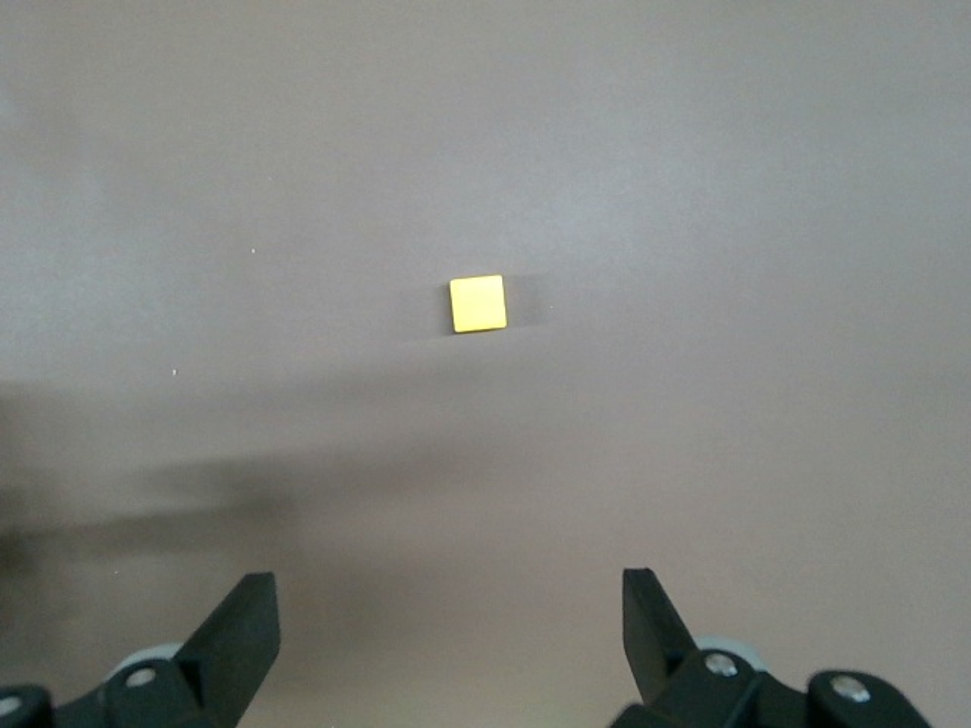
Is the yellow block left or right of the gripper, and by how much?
Right by 0.3 centimetres
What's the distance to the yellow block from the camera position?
57.3 centimetres
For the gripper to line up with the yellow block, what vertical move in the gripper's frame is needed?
Up by 8.0 centimetres
